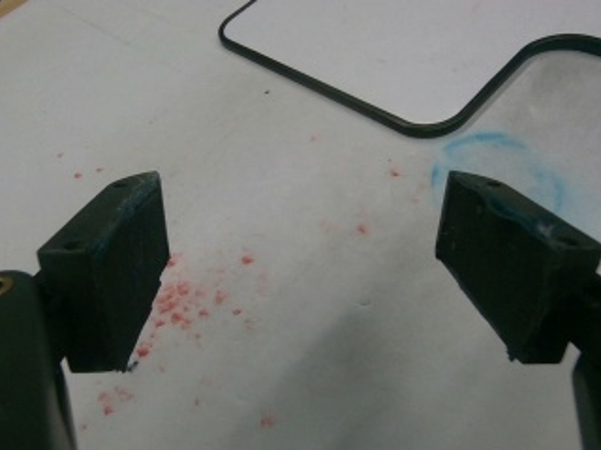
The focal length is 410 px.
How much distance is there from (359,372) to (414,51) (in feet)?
0.50

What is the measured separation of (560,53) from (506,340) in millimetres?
158

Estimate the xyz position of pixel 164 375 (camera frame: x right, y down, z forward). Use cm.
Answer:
(-4.8, 5.3, 13.9)

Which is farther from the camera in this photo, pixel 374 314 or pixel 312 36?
pixel 312 36

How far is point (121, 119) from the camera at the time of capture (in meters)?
0.22

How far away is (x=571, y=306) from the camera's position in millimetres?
77

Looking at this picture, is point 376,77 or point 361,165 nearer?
point 361,165

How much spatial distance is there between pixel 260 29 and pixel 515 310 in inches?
8.33

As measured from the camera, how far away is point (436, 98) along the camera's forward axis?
0.18 meters

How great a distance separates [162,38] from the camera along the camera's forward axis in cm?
25.8

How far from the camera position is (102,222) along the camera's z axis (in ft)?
0.26

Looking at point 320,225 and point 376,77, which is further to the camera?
point 376,77

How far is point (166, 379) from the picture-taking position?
0.14m

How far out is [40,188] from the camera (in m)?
0.20

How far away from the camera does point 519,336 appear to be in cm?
8.2

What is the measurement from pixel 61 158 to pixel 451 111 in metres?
0.20

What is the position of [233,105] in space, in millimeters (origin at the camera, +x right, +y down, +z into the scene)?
(-35, -62, 209)

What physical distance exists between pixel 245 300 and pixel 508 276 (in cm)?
9.2

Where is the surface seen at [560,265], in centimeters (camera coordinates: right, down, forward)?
(4.6, 0.7, 7.4)

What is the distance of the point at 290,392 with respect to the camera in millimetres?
130

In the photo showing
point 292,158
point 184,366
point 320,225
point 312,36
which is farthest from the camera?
point 312,36

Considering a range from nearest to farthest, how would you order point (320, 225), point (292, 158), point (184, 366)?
point (184, 366) < point (320, 225) < point (292, 158)

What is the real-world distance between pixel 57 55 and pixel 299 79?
0.19 meters
